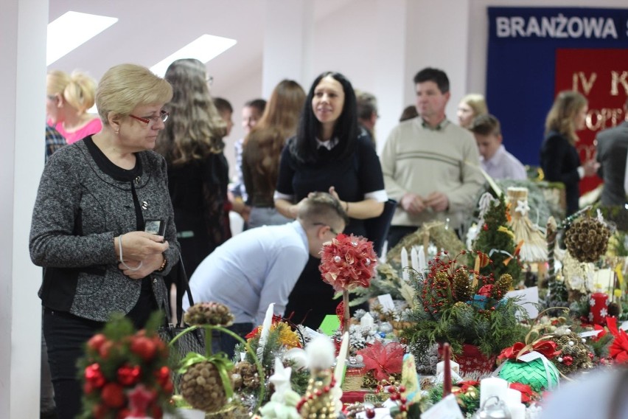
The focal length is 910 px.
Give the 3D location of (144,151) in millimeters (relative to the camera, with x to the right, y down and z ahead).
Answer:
(-492, -168, 2645)

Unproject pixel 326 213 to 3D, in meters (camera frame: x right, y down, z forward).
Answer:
(0.05, 0.02, 3.37)

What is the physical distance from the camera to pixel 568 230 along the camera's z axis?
3.29m

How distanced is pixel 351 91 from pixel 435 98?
1.00 meters

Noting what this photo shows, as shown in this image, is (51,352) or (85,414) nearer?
(85,414)

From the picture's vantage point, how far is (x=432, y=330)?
2480 millimetres

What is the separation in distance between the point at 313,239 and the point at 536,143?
669 cm

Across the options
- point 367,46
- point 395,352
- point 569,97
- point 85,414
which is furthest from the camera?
point 367,46

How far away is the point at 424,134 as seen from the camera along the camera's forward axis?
486 centimetres

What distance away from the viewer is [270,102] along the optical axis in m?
4.81

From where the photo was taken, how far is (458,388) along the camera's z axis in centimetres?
212

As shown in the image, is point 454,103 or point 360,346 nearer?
point 360,346

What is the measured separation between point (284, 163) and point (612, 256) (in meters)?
1.48

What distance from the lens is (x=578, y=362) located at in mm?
2369

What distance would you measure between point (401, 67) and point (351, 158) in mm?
4651

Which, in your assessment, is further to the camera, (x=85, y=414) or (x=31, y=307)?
(x=31, y=307)

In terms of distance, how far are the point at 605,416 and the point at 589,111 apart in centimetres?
898

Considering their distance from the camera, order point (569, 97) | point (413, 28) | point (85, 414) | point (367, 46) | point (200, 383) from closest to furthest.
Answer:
point (85, 414), point (200, 383), point (569, 97), point (413, 28), point (367, 46)

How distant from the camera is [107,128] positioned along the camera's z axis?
254 centimetres

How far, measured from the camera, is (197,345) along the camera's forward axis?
8.04ft

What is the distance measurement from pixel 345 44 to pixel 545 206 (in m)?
6.27

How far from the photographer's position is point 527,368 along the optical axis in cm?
223

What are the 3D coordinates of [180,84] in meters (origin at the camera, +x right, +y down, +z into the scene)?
(-0.58, -0.55, 3.98)
